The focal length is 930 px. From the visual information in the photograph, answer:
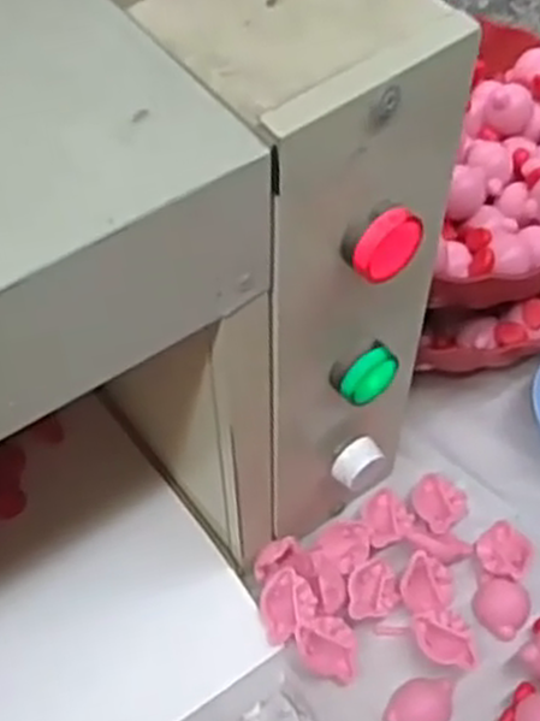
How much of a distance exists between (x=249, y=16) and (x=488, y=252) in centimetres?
23.0

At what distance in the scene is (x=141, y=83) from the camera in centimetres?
30.0

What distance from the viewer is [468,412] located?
0.560 m

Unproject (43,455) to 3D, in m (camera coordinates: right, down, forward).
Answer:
(-0.129, 0.056, 0.528)

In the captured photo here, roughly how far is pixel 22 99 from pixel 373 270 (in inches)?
5.12

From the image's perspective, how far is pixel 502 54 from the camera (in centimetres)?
62.4

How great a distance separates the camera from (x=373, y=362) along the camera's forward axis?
15.60 inches

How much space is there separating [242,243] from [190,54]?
6.1cm

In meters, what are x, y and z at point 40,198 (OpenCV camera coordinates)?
(-0.065, -0.045, 0.272)

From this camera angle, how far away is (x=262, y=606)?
0.473 meters

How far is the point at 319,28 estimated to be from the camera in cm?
31.6

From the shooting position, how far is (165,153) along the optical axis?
0.925ft

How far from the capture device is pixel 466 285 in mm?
495

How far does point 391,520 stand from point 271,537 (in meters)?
0.070

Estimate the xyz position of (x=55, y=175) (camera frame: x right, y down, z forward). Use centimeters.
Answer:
(-6.2, -5.2, 27.8)

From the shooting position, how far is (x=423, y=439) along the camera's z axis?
21.32 inches

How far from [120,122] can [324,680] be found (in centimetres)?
30.0
